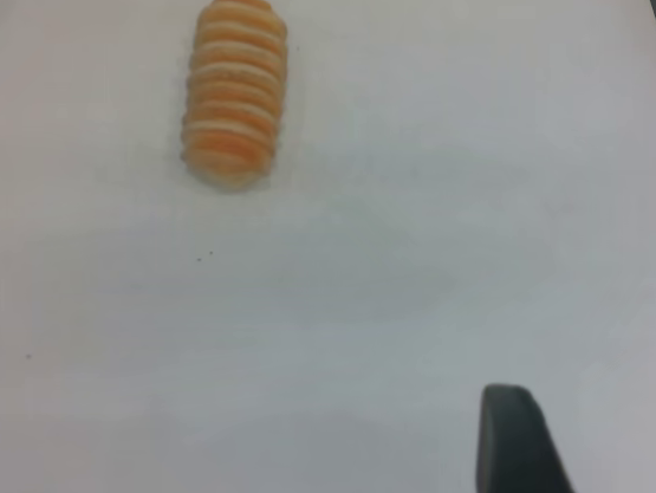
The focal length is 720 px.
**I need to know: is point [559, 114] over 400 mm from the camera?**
yes

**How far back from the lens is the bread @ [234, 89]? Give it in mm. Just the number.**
467

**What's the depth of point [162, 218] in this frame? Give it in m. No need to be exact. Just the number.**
0.47

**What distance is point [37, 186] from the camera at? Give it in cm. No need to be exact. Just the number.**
47

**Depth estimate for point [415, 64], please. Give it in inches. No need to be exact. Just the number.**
21

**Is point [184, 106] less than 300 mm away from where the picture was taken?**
no

